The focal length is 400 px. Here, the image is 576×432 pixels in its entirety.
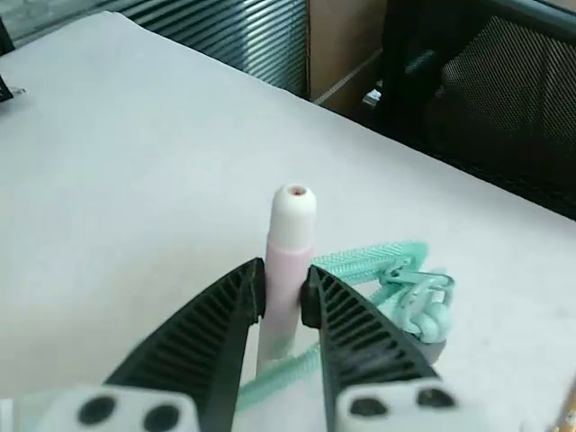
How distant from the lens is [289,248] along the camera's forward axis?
13.3 centimetres

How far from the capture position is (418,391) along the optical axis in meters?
0.078

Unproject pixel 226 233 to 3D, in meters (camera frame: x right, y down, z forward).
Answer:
(-0.074, 0.018, 0.419)

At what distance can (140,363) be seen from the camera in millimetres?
90

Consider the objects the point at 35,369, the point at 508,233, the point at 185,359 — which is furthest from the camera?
the point at 508,233

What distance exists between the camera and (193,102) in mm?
557

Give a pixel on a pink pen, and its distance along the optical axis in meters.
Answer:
(292, 217), 0.129 meters

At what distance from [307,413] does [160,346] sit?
9.83 inches

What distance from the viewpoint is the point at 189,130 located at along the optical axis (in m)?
0.518

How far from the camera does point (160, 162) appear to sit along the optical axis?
47.7cm

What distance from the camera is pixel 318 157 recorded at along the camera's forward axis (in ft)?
1.667

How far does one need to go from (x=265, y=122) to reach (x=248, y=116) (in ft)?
0.084

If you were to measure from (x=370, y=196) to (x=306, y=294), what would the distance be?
1.162 feet

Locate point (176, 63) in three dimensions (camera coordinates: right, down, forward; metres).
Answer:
(-0.182, -0.230, 0.613)

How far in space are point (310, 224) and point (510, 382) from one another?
12.16 inches

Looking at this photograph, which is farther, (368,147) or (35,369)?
(368,147)

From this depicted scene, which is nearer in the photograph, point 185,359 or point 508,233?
point 185,359

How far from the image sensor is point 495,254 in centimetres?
43.3
